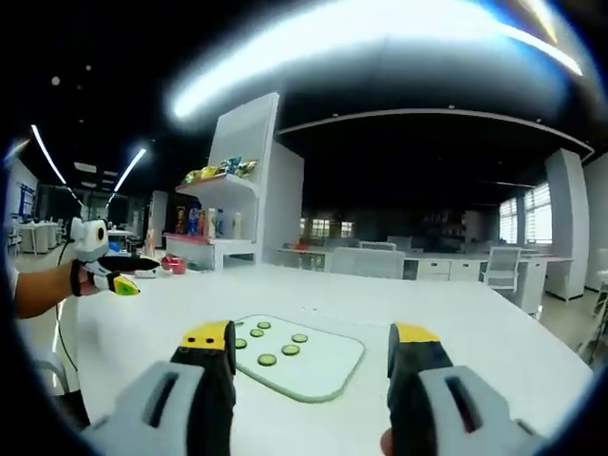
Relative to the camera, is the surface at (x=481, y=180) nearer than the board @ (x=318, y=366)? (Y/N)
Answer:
N.
